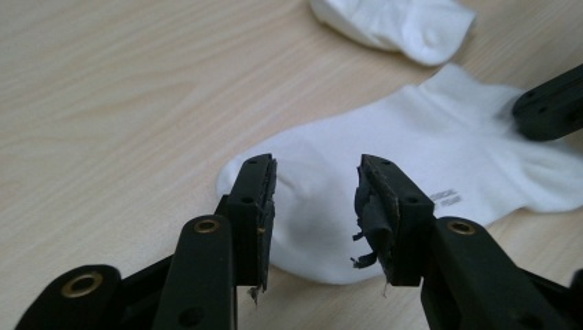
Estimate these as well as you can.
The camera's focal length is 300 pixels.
depth gap the spot at pixel (44, 107) vs the spot at pixel (299, 245):
0.030 meters.
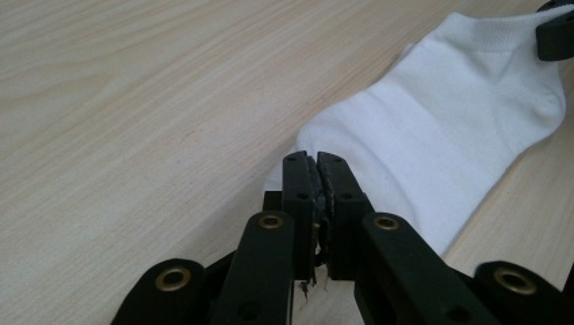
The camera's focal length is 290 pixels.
depth gap the spot at pixel (295, 27) vs the spot at pixel (489, 134):
0.037 meters.
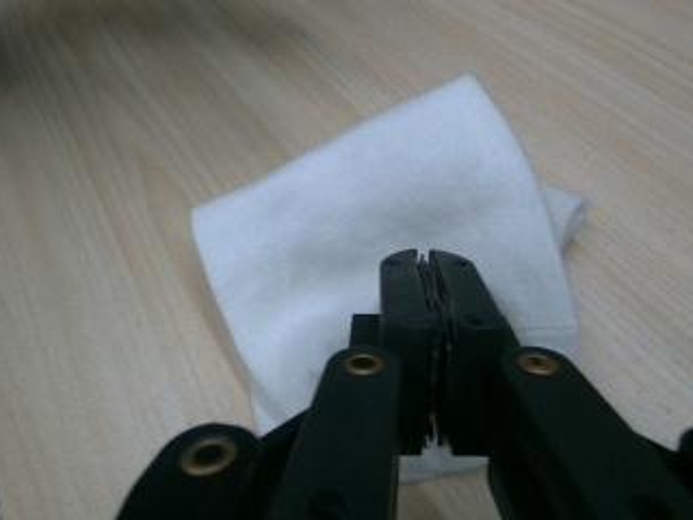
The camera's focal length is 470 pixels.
depth gap the spot at pixel (321, 128) vs the small white folded cloth at (388, 217):
0.041 meters.
